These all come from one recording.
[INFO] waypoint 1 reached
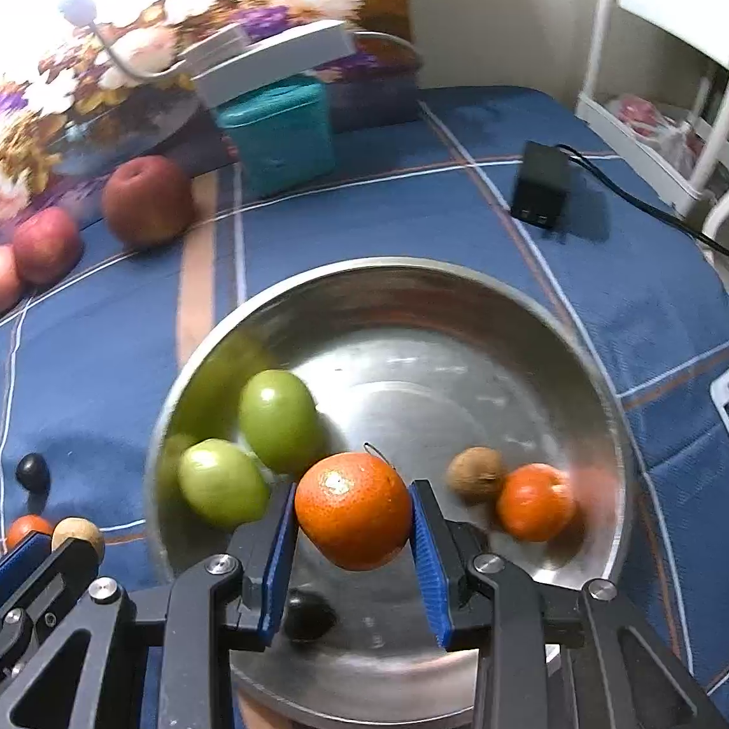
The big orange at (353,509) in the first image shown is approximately 0.030 m in width.
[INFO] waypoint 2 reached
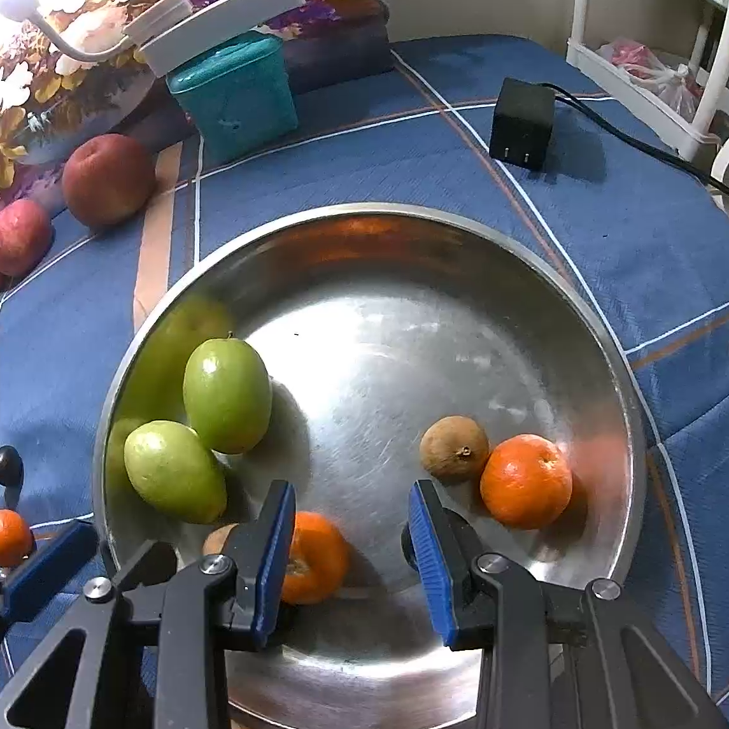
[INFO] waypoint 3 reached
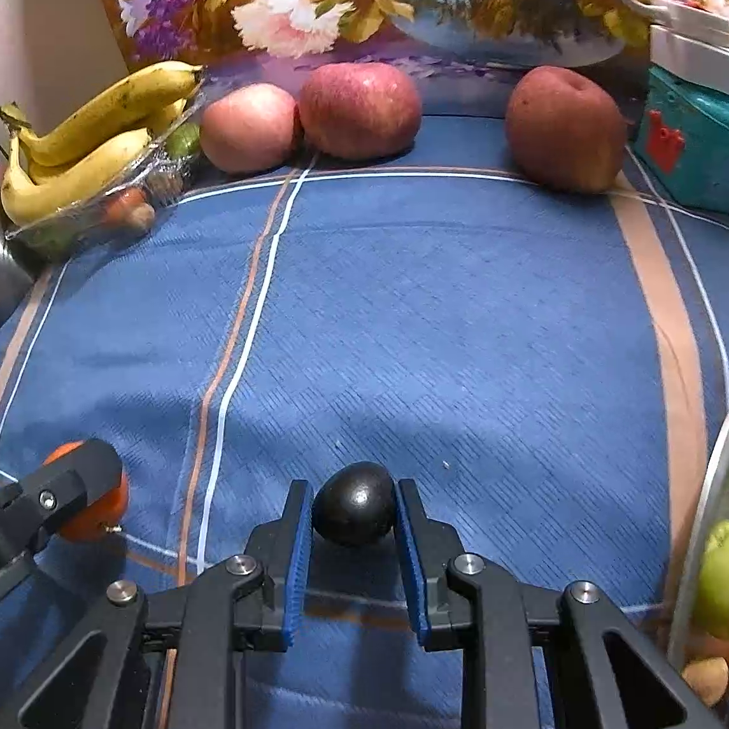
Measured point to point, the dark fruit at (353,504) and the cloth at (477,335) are 0.088 m apart.
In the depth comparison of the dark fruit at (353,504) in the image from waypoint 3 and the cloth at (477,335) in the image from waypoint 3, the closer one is the dark fruit.
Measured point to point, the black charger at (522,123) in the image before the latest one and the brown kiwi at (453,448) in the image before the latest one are 0.190 m apart.
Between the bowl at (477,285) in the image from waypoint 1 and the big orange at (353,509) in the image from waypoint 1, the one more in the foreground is the big orange.
